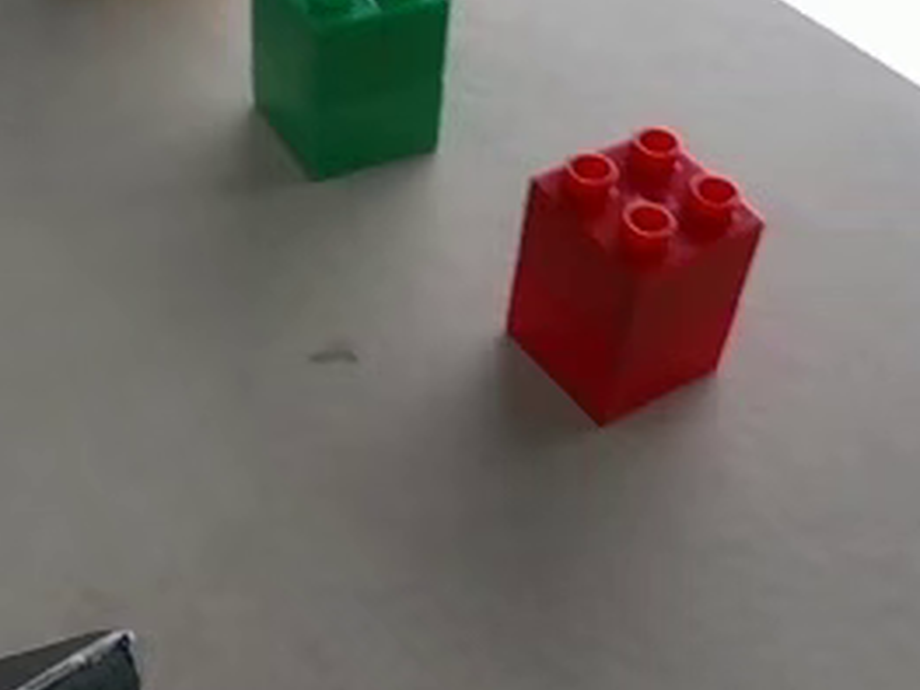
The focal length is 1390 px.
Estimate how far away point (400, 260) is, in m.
0.276
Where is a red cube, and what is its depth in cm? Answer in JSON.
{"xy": [638, 246], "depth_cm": 22.9}
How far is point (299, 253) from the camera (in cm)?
27.3
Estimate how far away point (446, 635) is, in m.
0.221
